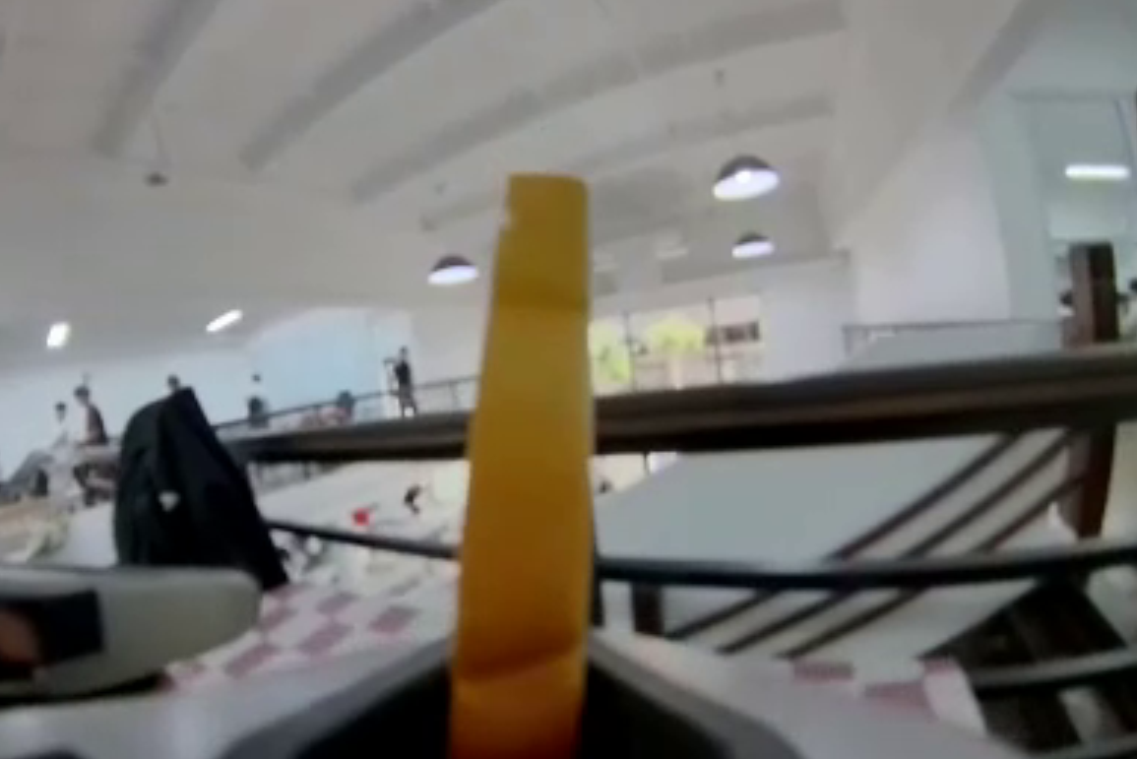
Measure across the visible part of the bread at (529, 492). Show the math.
True size ≈ 2.3 cm
Edge pixels: (467, 488), (590, 496)
Size in pixels = √((590 − 467)² + (496 − 488)²) = 123 px
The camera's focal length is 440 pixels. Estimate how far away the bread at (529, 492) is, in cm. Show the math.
Depth = focal length × true size / size in pixels = 440 × 2.3 / 123 = 8.2 cm
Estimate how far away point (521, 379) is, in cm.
9.1
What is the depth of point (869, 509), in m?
1.350
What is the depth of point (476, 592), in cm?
7.7
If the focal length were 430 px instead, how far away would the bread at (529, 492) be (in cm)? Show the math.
Depth = focal length × true size / size in pixels = 430 × 2.3 / 123 = 8.0 cm
